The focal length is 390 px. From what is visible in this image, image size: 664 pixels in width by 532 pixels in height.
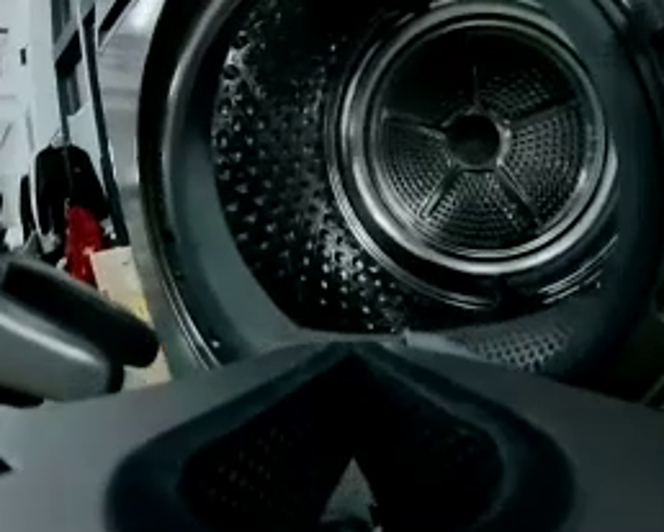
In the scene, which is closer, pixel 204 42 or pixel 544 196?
pixel 204 42

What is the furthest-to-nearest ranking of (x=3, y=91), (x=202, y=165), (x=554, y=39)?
(x=3, y=91)
(x=554, y=39)
(x=202, y=165)

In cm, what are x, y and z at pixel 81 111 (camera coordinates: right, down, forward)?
(-246.5, -135.2, 318.2)

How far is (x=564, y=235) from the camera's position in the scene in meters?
0.584

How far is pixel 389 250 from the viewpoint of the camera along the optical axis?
75.9 centimetres

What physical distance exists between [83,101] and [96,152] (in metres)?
0.733

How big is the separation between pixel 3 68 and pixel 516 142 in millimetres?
5604

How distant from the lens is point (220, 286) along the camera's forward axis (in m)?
0.404

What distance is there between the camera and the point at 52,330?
0.491 ft

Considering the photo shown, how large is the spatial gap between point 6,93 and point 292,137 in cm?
511.0

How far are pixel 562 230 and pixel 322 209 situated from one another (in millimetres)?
429

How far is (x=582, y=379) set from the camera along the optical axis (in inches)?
8.28

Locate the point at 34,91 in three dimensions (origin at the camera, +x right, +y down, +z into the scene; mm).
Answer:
(-3134, -1602, 3184)

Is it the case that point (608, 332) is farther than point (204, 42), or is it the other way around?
point (204, 42)

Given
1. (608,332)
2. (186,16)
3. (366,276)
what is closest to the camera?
(608,332)

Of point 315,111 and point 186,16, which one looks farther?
point 315,111

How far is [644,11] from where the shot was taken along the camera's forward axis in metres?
0.110

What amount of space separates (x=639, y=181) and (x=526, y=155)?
1.587 ft

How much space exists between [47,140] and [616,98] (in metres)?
4.551

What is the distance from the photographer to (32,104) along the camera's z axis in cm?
321.1

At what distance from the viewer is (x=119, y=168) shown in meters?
0.403

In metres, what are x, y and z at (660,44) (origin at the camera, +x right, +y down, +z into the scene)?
(0.147, -0.088, 0.118)

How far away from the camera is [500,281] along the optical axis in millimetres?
662
